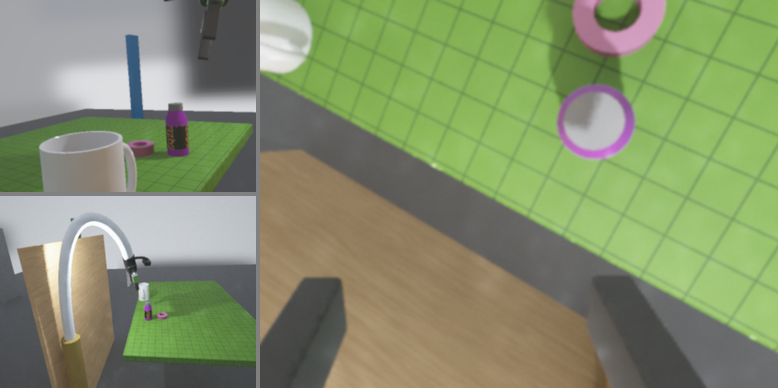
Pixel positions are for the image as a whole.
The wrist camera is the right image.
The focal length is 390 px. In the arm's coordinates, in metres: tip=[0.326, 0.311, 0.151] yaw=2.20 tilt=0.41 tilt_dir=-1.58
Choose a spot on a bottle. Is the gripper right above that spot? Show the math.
Bottle: pixel (596, 121)
Spot straight below the gripper: (549, 198)
Error right in the image ≈ 0.037 m
Error up in the image ≈ 0.060 m
Image right, in the arm's axes = (cos(yaw), sin(yaw)) = (cos(2.20), sin(2.20)) = (-0.589, 0.808)
Image up, in the arm's axes = (-sin(yaw), cos(yaw)) = (-0.808, -0.589)
Move = error right × image right + error up × image up = 0.037 × (-0.589, 0.808) + 0.060 × (-0.808, -0.589) = (-0.070, -0.005) m
Goal = tip + move = (0.326, 0.311) + (-0.070, -0.005) = (0.256, 0.306) m
Distance to move = √((-0.070)² + (-0.005)²) = 0.070 m
Lined up (within 0.02 m)? 0.070 ≥ 0.02, so no
